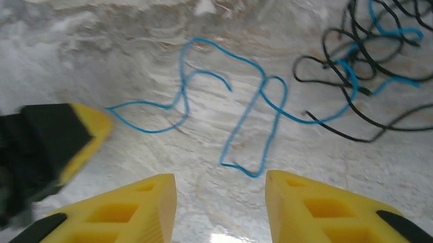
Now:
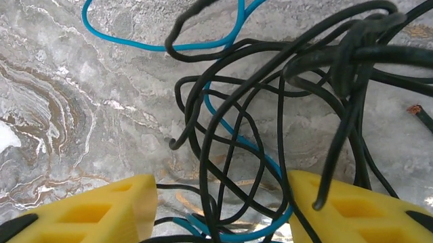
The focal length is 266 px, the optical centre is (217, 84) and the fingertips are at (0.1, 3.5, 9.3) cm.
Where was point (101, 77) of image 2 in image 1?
out of view
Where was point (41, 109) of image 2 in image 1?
out of view
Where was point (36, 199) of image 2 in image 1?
[211, 44]
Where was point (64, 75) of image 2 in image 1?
out of view
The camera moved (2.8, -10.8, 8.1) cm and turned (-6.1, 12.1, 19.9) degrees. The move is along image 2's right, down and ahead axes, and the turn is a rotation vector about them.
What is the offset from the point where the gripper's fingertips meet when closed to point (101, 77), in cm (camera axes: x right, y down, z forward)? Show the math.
Same point in image 1: out of view, so can't triangulate
Estimated depth ≈ 12.0 cm
Right of the camera = (x - centre x) × depth / focal length = (101 - 217) × 12.0 / 266 = -5.2 cm
Down from the camera = (y - centre y) × depth / focal length = (77 - 84) × 12.0 / 266 = -0.3 cm
From the fingertips = (right, down, depth) - fingertips = (-5.2, -0.3, 12.0) - (0.1, 3.5, 9.3) = (-5.3, -3.8, 2.7) cm
Between the fingers? no
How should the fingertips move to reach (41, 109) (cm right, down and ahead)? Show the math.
Same point in image 1: out of view, so can't triangulate
Estimated depth ≈ 13.3 cm
Right of the camera = (x - centre x) × depth / focal length = (41 - 217) × 13.3 / 266 = -8.8 cm
Down from the camera = (y - centre y) × depth / focal length = (109 - 84) × 13.3 / 266 = 1.2 cm
From the fingertips = (right, down, depth) - fingertips = (-8.8, 1.2, 13.3) - (0.1, 3.5, 9.3) = (-8.9, -2.3, 4.0) cm
Between the fingers? no
